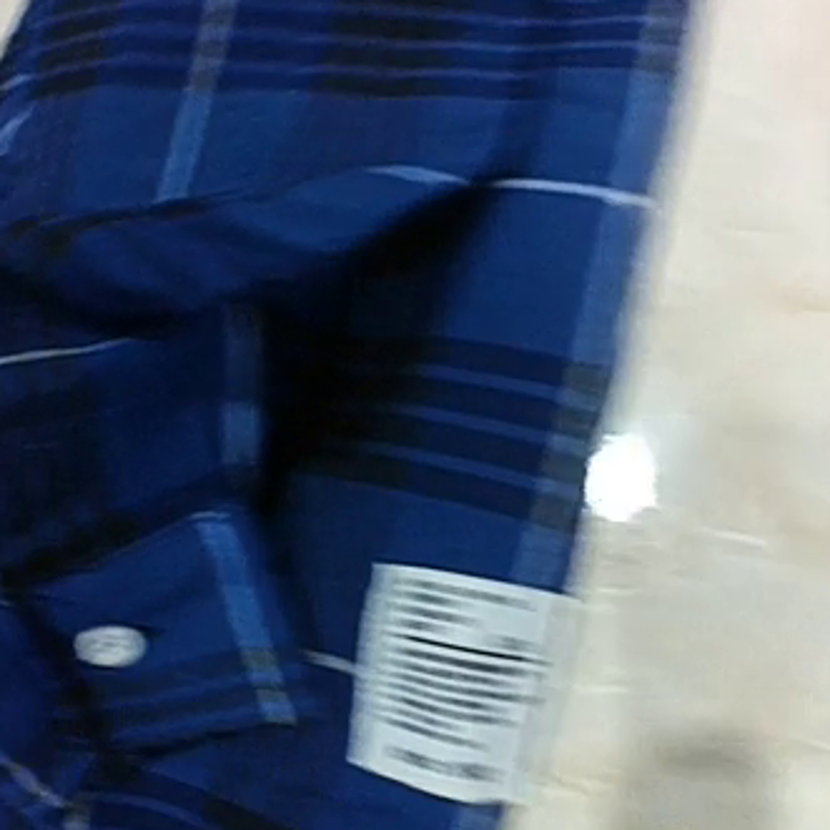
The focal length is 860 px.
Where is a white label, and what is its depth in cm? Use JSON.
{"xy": [455, 655], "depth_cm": 18.3}
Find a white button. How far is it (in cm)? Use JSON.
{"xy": [116, 648], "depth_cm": 18.5}
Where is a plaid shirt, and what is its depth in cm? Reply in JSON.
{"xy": [249, 324], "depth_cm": 17.9}
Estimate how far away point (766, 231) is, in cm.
20.8
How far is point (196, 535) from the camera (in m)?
0.184
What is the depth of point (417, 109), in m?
0.211
